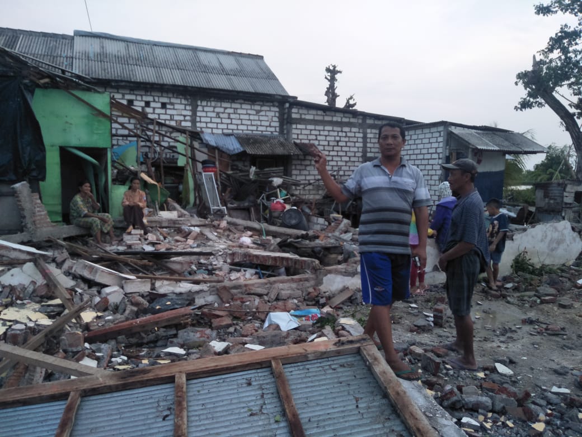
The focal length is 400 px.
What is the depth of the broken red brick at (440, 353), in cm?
381.2
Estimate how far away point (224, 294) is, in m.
5.500
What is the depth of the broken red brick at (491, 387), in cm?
322.3
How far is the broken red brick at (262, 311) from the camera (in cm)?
523.8
